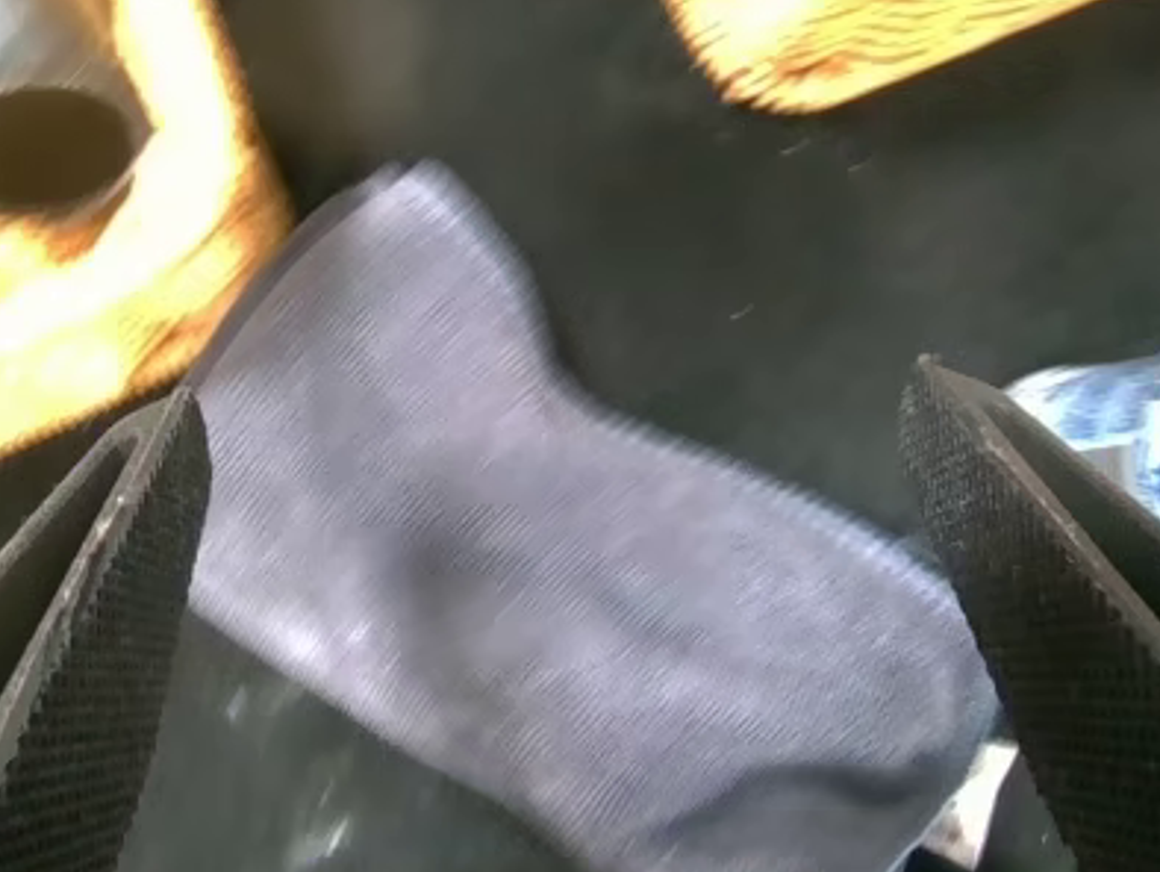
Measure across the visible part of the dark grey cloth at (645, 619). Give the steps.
Physical size ~ 16.8 cm
Endpoints: (235, 332), (930, 818)
Size in the image = sqrt((930 - 235)**2 + (818 - 332)**2) = 848 px
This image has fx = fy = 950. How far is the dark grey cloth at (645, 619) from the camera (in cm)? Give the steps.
Depth = focal length * physical size / size in the image = 950 * 16.8 / 848 = 18.8 cm
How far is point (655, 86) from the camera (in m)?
0.224
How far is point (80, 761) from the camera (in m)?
0.081
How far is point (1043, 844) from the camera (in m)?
0.214
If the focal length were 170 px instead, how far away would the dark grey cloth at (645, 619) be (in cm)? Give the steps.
Depth = focal length * physical size / size in the image = 170 * 16.8 / 848 = 3.4 cm
